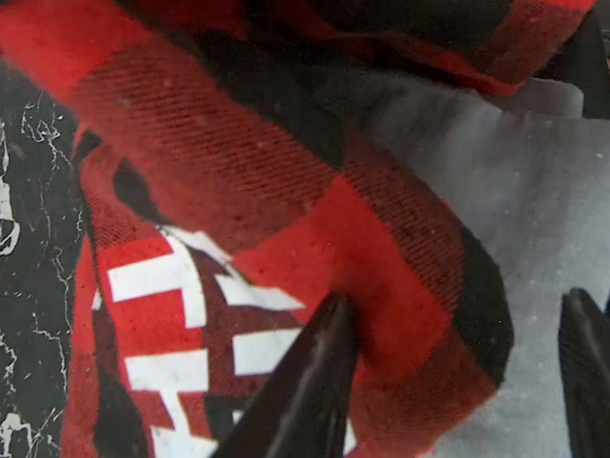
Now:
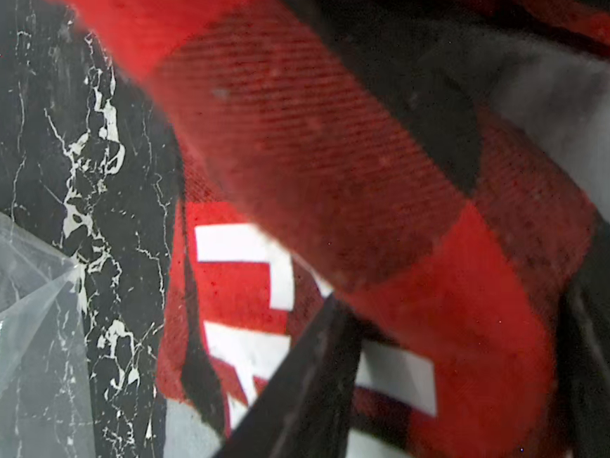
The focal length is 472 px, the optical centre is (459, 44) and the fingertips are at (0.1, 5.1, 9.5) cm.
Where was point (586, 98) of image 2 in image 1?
[442, 120]
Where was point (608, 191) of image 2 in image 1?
[460, 191]
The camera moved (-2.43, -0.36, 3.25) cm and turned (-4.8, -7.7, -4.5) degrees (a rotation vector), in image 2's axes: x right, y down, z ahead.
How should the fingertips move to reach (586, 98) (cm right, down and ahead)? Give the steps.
Same point in image 1: (442, 120)
Lens distortion: small
Without the rotation = (442, 120) rotated by (4.8, 7.7, 4.5) degrees = (501, 81)
Parallax in x = 501 - 586 = -85 px
Pixels from centre = 501 - 459 = 42 px
Depth = (focal length · move right - pixels from centre · move ahead) / parallax = (472 · (-2.43) - 42 · 3.25) / (-85) = (-1146.96 - 136.5) / (-85) = -1283.46 / (-85) = 15.1 cm
Right of the camera = (x - centre x) · depth / focal length = (586 - 459) · 15.1 / 472 = 4.1 cm
Down from the camera = (y - centre y) · depth / focal length = (98 - 44) · 15.1 / 472 = 1.7 cm
Offset = (right, down, depth) - fingertips = (4.1, 1.7, 15.1) - (0.1, 5.1, 9.5) = (4.0, -3.4, 5.6) cm
Between the fingers? no
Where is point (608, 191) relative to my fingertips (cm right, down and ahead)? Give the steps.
Same point in image 1: (460, 191)
Lens distortion: small
Without the rotation = (460, 191) rotated by (4.8, 7.7, 4.5) degrees = (513, 152)
Parallax in x = 513 - 608 = -95 px
Pixels from centre = 513 - 459 = 54 px
Depth = (focal length · move right - pixels from centre · move ahead) / parallax = (472 · (-2.43) - 54 · 3.25) / (-95) = (-1146.96 - 175.5) / (-95) = -1322.46 / (-95) = 13.9 cm
Right of the camera ≈ 4.4 cm
Down from the camera ≈ 4.0 cm
Offset = (right, down, depth) - fingertips = (4.4, 4.0, 13.9) - (0.1, 5.1, 9.5) = (4.3, -1.1, 4.4) cm
Between the fingers? no
